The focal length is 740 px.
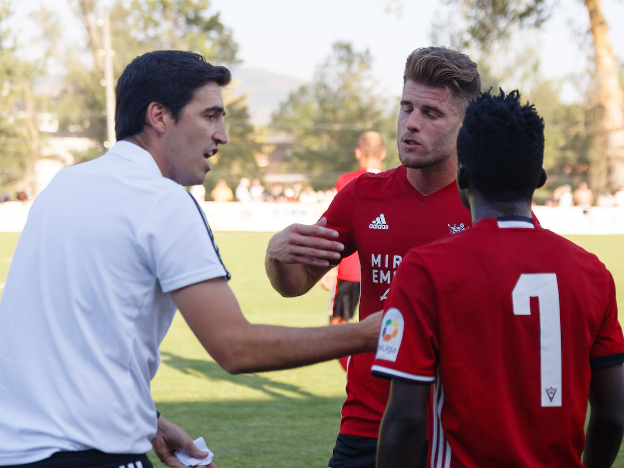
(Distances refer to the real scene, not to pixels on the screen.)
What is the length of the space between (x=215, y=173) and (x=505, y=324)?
183ft

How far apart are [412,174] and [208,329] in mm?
1592

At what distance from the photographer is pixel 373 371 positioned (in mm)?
2045

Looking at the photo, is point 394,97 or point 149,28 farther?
point 394,97

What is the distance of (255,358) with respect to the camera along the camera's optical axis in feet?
7.22

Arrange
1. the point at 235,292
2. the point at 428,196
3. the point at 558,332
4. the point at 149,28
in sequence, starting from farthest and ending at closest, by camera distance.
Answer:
the point at 149,28 → the point at 235,292 → the point at 428,196 → the point at 558,332

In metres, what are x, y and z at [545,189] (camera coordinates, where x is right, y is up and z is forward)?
(22.56, 4.28, 71.92)

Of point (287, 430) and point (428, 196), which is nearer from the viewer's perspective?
point (428, 196)

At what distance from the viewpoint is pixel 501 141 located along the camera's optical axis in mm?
2087

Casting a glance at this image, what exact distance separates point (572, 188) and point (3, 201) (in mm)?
48585

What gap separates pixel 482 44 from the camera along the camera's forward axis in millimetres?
36987

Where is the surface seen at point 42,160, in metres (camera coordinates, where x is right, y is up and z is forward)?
(-24.53, 6.68, 67.07)

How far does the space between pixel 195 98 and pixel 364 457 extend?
1.67m

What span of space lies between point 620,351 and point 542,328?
0.31 meters

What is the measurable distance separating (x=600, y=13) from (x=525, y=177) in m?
36.5

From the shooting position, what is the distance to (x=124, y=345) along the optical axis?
6.99 feet

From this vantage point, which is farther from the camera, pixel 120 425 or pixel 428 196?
pixel 428 196

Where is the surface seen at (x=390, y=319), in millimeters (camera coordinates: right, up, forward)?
(218, -236, 2054)

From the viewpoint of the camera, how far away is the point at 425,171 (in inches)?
133

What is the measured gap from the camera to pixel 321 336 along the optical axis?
2.29m

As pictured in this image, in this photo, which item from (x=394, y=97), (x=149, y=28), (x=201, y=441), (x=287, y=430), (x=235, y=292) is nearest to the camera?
(x=201, y=441)

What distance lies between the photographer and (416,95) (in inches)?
131

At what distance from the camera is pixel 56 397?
2.09 meters
